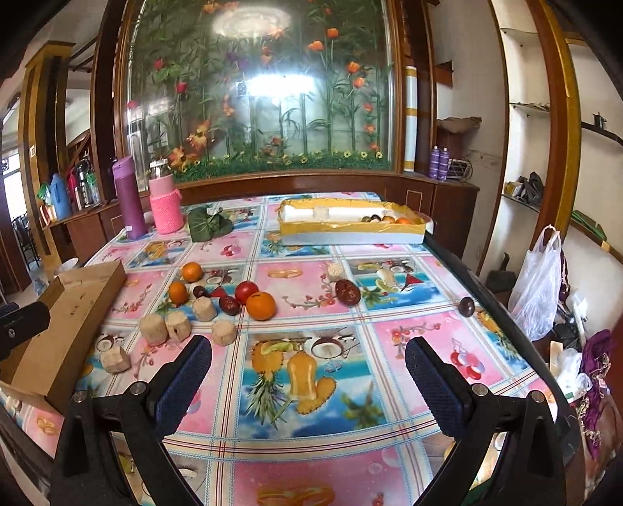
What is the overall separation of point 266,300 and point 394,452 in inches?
8.19

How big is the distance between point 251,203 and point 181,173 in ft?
3.213

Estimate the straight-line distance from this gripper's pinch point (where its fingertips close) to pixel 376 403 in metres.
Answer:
0.112

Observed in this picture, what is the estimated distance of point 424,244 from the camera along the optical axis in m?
0.455

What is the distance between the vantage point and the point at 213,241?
478 mm

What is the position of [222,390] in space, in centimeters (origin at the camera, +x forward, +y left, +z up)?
(19.3, 7.9, -11.4)

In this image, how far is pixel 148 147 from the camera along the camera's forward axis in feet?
3.823

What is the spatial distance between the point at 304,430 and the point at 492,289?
139.7cm

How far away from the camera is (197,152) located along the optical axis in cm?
122.9

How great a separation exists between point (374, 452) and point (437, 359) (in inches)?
4.53

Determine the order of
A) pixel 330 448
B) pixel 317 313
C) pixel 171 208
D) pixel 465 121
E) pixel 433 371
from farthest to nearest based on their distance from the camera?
pixel 465 121 > pixel 171 208 > pixel 317 313 > pixel 330 448 > pixel 433 371

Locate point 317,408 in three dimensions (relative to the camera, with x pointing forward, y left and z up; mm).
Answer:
(179, -8, -119)

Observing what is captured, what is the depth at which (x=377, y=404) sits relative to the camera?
0.178 m

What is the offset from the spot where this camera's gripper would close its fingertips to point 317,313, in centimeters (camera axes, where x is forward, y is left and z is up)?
(15.9, -1.0, -1.9)

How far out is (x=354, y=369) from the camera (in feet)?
0.710

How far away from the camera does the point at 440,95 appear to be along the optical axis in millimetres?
1258

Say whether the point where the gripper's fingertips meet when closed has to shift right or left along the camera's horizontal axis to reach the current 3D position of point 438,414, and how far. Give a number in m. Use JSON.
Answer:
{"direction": "right", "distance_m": 0.048}

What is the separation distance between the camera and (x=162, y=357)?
21.9 centimetres

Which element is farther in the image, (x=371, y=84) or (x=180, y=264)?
(x=371, y=84)

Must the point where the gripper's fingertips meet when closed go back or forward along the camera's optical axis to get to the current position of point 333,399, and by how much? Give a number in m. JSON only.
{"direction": "forward", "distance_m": 0.058}

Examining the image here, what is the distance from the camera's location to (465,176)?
1333 millimetres

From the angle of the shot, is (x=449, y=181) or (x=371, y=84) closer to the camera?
(x=371, y=84)

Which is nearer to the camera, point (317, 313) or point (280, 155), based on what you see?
point (317, 313)

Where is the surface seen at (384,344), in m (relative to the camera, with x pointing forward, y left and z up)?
(0.241, -0.083, -0.083)

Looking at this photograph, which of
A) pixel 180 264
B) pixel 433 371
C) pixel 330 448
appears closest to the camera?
pixel 433 371

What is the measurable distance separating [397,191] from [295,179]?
66.4 cm

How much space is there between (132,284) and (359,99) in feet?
4.992
